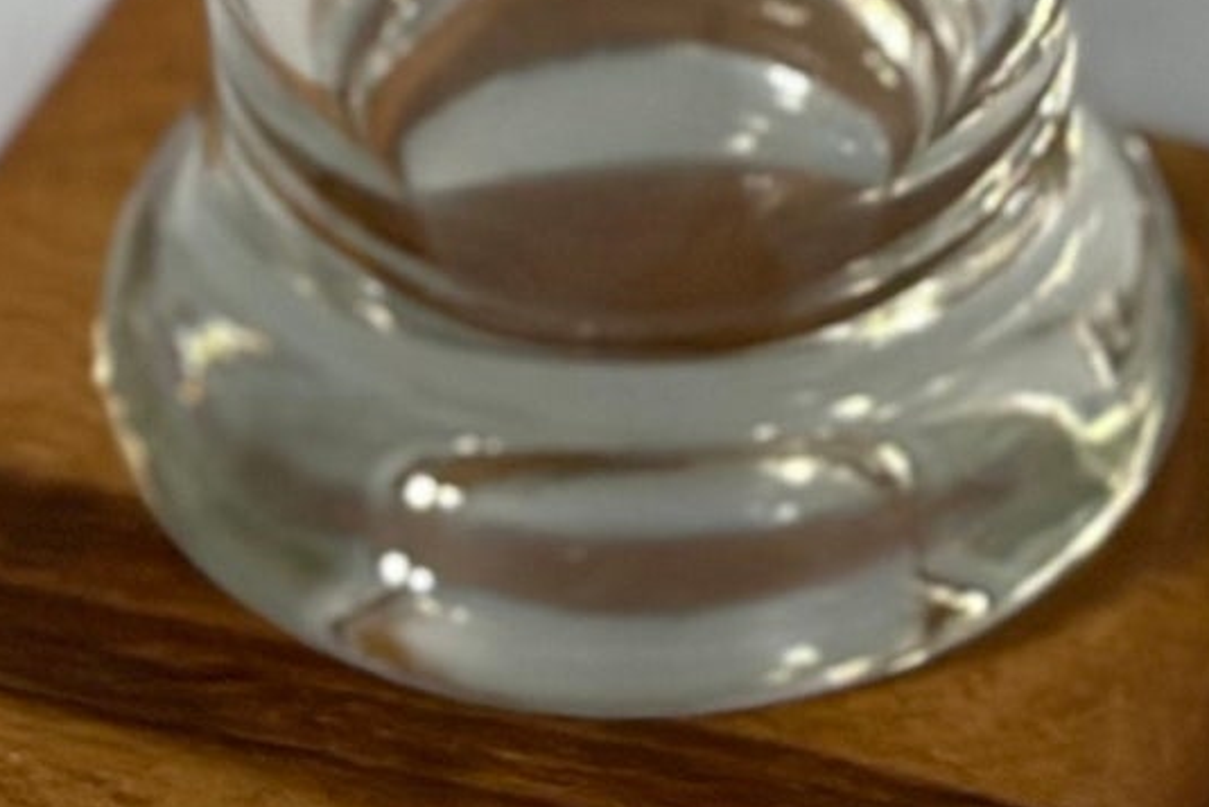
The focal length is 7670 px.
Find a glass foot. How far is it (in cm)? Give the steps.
Location: (647, 453)
Endpoints: (134, 460), (1169, 426)
Span in the image = sqrt((1169 - 134)**2 + (460 - 426)**2) = 1036 px
Actual span ~ 5.5 cm
Depth = focal length * actual span / span in the image = 7670 * 5.5 / 1036 = 40.7 cm
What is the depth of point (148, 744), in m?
0.39
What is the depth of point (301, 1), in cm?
41.3
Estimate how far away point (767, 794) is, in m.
0.39
